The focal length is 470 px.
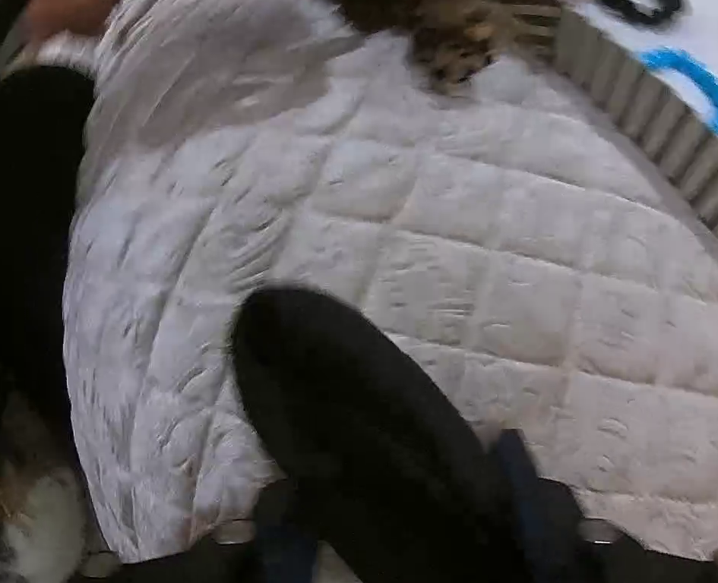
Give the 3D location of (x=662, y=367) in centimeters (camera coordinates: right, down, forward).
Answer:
(9.0, 2.1, 11.7)

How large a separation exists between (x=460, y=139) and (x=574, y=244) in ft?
0.179

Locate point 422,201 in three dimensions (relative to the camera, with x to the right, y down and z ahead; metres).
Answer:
(0.020, -0.029, 0.147)

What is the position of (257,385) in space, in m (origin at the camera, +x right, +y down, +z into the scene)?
(-0.028, 0.025, 0.125)

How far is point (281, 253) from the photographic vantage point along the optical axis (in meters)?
0.144

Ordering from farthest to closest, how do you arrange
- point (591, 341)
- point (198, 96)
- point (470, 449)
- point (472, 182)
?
point (198, 96) → point (472, 182) → point (591, 341) → point (470, 449)

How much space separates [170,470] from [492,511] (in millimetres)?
93

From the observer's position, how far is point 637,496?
0.103m

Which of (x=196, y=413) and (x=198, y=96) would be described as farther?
(x=198, y=96)

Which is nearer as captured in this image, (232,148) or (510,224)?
(510,224)

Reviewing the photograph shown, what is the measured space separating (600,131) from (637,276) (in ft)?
0.203

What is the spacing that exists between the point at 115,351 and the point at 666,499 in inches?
7.03

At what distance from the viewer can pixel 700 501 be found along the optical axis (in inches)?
3.93

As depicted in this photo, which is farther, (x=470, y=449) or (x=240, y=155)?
(x=240, y=155)

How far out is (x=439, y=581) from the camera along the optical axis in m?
0.086

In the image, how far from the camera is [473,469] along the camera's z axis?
9.4 centimetres

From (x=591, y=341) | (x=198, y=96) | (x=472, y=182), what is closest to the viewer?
(x=591, y=341)

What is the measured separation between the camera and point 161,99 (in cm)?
18.6

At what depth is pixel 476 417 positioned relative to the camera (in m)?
0.118

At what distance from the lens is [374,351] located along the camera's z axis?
11.6cm

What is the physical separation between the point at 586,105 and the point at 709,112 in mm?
64

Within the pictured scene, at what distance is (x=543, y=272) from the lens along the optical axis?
133 mm

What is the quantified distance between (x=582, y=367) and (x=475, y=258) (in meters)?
0.045
